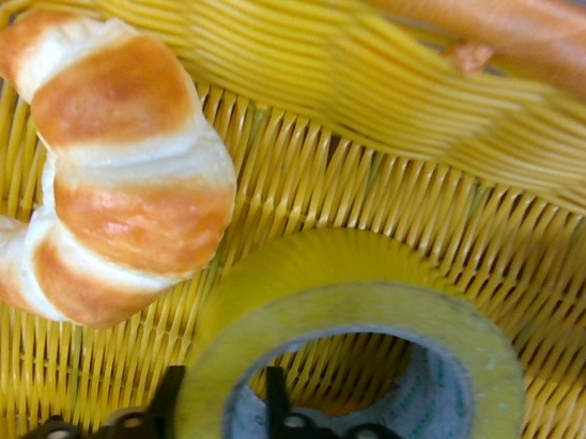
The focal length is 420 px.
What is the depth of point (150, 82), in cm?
9.5
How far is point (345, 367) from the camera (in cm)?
17.7
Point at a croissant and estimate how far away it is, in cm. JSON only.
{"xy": [110, 176], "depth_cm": 9.8}
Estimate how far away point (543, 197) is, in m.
0.15
